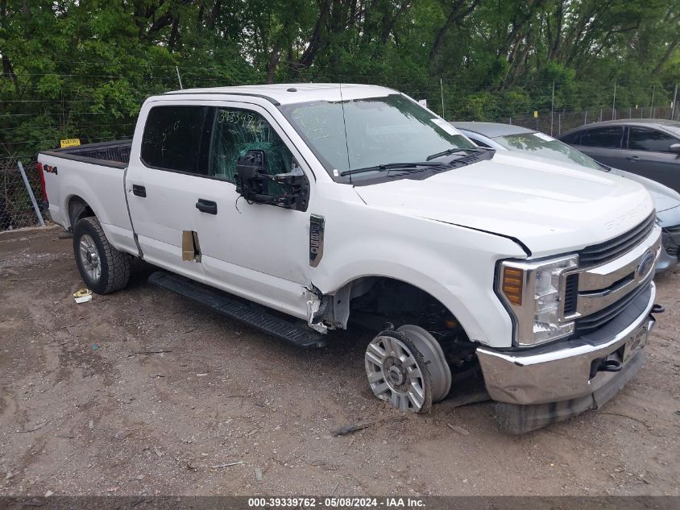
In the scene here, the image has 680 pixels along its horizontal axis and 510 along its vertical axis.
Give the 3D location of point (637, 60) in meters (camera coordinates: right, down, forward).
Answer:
(14.12, -9.25, 28.96)

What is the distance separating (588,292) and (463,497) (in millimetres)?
1275

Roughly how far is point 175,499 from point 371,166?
238cm

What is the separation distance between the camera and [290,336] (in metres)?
4.36

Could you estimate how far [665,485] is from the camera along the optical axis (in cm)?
320

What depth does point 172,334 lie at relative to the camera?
18.1ft

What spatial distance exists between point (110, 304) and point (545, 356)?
4.67 metres

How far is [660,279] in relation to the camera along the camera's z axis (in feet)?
20.5

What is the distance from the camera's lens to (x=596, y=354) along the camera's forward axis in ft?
10.8

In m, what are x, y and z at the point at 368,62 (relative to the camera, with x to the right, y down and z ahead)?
(0.75, -5.08, 16.11)

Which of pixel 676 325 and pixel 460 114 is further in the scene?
pixel 460 114

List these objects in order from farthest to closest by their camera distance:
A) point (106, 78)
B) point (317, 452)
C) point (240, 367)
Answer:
point (106, 78) > point (240, 367) > point (317, 452)

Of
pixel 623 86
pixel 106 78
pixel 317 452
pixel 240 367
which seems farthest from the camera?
pixel 623 86

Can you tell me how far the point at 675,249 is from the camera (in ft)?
20.0

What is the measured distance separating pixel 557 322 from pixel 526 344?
0.69ft

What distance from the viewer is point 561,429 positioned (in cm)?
373

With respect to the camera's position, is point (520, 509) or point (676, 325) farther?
point (676, 325)

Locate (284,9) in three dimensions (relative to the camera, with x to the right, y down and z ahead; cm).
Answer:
(-134, -596, 1481)

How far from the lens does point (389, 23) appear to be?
58.7ft

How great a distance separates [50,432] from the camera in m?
4.06

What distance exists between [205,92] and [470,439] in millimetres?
3393

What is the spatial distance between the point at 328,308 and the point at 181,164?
1894 mm

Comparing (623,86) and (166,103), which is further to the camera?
(623,86)
